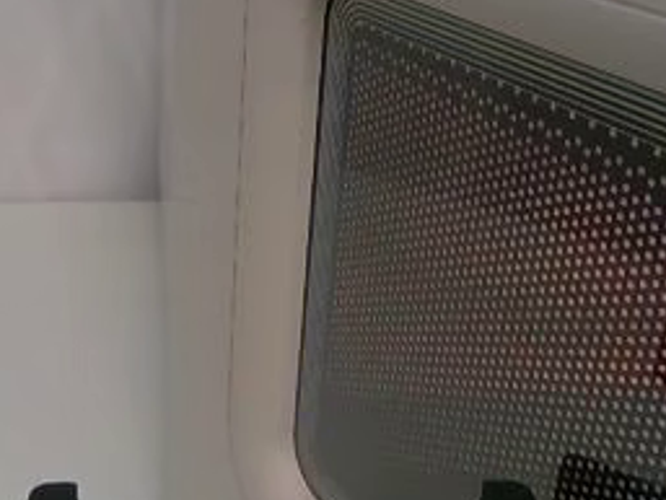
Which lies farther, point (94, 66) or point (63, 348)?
point (94, 66)

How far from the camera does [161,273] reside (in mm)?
504

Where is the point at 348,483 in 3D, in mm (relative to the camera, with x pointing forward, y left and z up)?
(254, -3, -55)

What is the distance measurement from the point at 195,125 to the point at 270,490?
0.328 ft

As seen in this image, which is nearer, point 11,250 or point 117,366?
point 117,366

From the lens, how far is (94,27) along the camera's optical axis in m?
0.518

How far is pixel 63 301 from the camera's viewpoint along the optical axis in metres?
0.474

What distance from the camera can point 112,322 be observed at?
463 millimetres

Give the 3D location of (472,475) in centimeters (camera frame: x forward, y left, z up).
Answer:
(20.9, -2.7, -4.4)

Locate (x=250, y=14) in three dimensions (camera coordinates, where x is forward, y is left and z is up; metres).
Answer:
(0.234, 0.019, 0.055)

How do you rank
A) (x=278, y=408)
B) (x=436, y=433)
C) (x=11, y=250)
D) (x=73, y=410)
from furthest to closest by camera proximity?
(x=11, y=250) > (x=73, y=410) > (x=278, y=408) > (x=436, y=433)

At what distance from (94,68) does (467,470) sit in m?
0.380

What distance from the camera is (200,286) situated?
0.281 meters

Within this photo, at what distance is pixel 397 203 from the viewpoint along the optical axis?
0.701 ft

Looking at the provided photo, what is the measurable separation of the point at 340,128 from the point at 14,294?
0.958 ft

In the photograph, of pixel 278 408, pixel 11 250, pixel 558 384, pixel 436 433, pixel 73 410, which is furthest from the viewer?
pixel 11 250

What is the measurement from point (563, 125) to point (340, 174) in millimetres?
72

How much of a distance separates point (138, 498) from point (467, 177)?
223mm

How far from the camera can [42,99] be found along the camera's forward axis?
0.532 metres

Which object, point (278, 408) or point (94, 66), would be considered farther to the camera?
point (94, 66)

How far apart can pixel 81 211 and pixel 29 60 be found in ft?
0.283

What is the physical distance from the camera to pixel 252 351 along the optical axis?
27.3cm

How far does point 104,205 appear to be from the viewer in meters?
0.557
